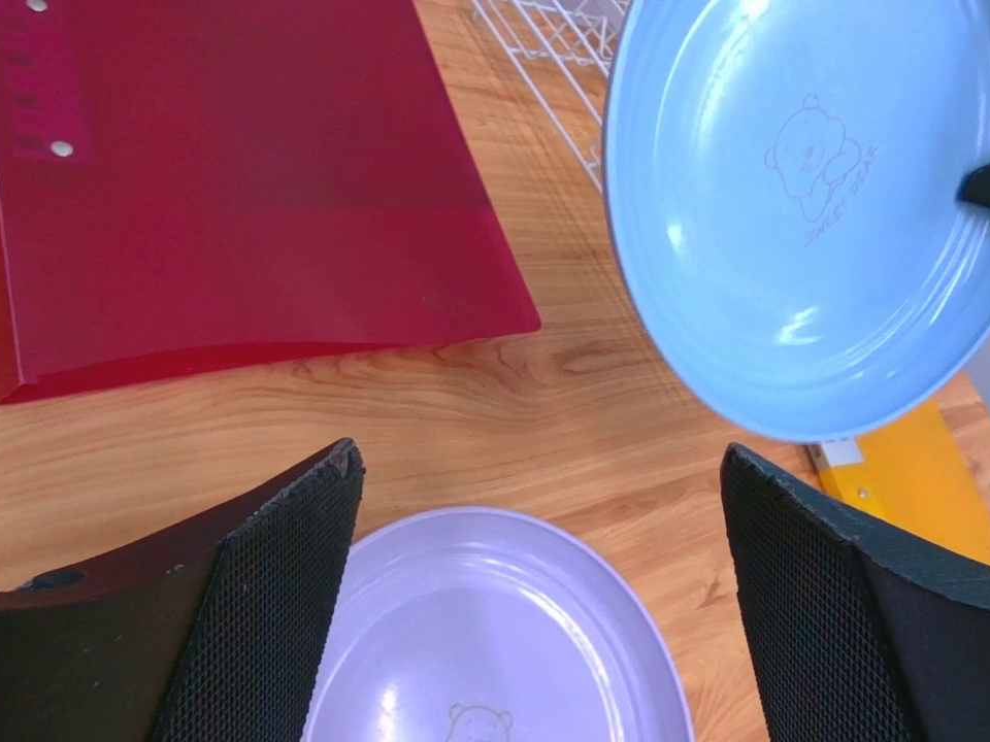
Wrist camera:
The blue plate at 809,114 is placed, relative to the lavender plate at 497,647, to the right in this shot.
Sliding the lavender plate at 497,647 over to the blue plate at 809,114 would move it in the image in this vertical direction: up.
